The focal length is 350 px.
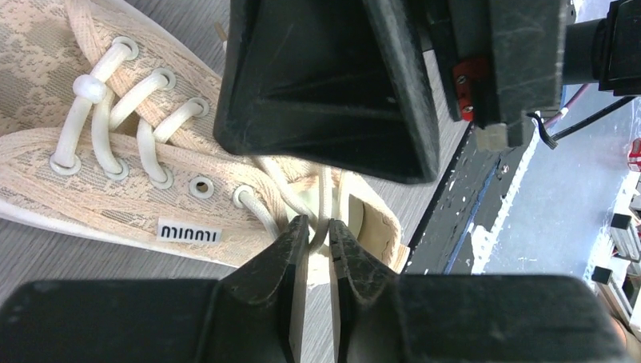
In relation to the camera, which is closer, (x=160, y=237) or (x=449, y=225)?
(x=160, y=237)

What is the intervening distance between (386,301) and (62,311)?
32 mm

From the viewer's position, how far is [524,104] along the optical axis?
0.214 feet

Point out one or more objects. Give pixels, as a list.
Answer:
- white lace (324, 192)

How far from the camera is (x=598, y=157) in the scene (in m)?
0.571

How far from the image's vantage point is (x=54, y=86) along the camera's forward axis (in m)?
0.129

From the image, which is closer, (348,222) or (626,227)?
(348,222)

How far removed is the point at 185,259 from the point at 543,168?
1.514ft

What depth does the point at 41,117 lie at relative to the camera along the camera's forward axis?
12.8 centimetres

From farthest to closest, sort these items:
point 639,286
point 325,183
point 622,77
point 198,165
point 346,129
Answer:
point 639,286
point 622,77
point 325,183
point 198,165
point 346,129

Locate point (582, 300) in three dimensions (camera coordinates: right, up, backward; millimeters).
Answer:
(26, -12, -33)

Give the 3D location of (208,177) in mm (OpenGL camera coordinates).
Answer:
(-43, 2, -132)

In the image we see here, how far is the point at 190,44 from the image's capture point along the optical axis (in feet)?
0.607

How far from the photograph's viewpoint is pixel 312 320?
265 mm

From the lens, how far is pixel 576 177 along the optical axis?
0.528m

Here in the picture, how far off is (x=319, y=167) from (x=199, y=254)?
66 mm

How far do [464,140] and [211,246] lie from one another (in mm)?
284

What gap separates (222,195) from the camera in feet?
0.442
